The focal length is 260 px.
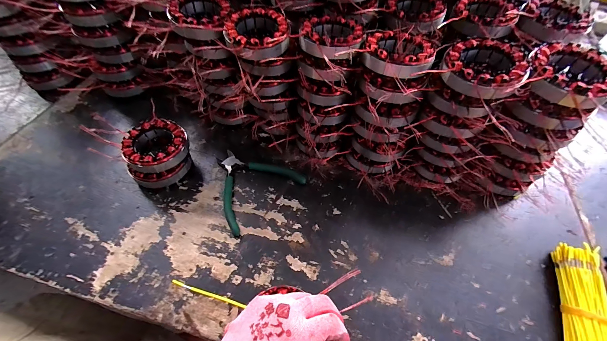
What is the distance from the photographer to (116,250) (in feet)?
1.108

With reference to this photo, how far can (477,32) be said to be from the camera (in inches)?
14.55

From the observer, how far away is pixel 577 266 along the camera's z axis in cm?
31.7

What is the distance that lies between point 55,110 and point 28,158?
105mm

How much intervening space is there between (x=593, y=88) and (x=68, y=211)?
2.149 ft

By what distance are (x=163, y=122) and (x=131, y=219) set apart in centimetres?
15.1

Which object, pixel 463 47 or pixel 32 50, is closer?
pixel 463 47

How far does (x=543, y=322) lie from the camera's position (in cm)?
30.2

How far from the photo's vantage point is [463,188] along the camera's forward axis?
41.8 cm

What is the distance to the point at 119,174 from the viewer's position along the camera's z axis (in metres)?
0.408

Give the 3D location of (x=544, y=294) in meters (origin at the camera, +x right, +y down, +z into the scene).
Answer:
(0.302, 0.155, 0.321)

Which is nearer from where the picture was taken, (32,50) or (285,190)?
(285,190)

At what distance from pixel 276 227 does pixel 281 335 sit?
164 mm

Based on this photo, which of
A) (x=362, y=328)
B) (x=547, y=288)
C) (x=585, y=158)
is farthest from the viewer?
(x=585, y=158)

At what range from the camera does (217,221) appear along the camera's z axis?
1.215 ft

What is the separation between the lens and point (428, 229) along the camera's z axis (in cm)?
37.2

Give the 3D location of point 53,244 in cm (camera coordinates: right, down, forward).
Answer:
(-33.2, 9.9, 34.1)

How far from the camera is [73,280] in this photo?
12.31 inches

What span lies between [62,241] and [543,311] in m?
0.619

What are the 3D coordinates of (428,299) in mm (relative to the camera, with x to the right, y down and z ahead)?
(154, 160, 315)

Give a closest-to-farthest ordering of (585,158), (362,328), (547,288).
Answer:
(362,328) < (547,288) < (585,158)

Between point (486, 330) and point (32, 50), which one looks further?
point (32, 50)

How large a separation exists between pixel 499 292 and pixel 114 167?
58.3cm
